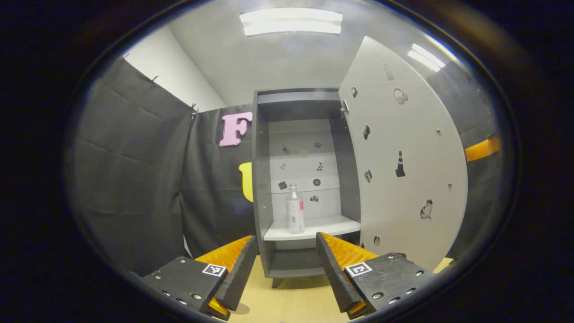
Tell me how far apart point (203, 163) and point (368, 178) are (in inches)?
47.96

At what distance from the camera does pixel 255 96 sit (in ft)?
2.018

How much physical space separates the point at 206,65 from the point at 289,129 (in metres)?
2.641

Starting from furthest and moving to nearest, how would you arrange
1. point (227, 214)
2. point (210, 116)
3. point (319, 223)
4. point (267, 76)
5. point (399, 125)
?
point (267, 76), point (210, 116), point (227, 214), point (319, 223), point (399, 125)

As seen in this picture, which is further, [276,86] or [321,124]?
[276,86]

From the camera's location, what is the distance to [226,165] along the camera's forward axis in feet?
3.631

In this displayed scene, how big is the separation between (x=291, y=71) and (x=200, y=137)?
2.240m

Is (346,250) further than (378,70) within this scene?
No

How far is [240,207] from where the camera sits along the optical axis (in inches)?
39.05

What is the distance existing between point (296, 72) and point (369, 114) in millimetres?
2647

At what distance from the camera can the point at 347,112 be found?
1.758ft

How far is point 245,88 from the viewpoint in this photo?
108.83 inches

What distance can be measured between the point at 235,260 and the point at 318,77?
3.109 m

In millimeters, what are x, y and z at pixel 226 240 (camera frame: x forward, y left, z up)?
(918, 480, -708)

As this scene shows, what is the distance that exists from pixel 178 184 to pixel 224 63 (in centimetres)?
256.1

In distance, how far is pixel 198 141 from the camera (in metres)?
1.202

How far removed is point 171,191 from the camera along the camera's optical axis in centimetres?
89.4

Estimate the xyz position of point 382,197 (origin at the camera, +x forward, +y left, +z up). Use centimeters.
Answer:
(33.9, -28.0, -11.5)

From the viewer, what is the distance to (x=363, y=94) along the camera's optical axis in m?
0.382

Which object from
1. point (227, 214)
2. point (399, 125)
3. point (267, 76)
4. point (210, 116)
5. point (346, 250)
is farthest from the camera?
point (267, 76)

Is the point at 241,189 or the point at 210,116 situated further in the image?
the point at 210,116

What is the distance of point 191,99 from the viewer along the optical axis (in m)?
1.807

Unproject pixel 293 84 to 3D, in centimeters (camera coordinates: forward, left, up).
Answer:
(263.6, -13.7, 189.1)
